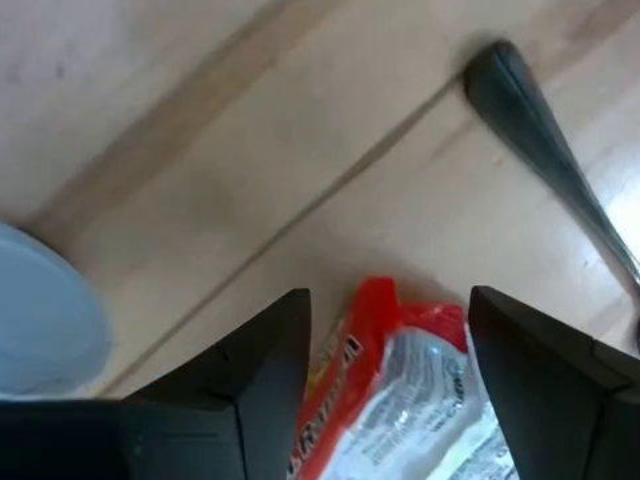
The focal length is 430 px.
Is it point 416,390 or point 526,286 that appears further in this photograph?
point 526,286

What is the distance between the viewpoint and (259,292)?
126 mm

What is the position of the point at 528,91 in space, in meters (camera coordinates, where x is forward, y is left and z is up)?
(0.121, -0.061, 0.043)

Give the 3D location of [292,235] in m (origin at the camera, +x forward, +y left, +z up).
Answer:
(0.122, 0.007, 0.001)

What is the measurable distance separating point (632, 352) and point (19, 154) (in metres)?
0.231

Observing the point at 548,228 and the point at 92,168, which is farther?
the point at 548,228

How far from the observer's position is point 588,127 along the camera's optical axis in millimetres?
133

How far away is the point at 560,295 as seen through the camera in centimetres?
15.8

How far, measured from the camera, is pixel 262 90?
0.347 feet

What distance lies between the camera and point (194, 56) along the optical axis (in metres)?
0.100

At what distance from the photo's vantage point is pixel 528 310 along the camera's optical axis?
89 mm

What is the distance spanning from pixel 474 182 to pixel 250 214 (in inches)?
2.66

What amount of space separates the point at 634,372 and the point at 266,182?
0.088 metres

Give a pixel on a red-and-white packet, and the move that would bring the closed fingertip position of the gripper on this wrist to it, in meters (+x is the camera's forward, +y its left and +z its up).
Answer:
(395,392), offset (0.003, 0.001, -0.021)

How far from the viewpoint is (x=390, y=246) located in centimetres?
13.1

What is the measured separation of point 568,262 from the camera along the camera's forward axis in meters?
0.153

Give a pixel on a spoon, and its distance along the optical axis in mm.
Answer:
(575,200), 141 mm

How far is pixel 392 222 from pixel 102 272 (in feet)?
0.257

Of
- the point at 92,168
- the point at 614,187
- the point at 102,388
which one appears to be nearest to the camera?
the point at 92,168
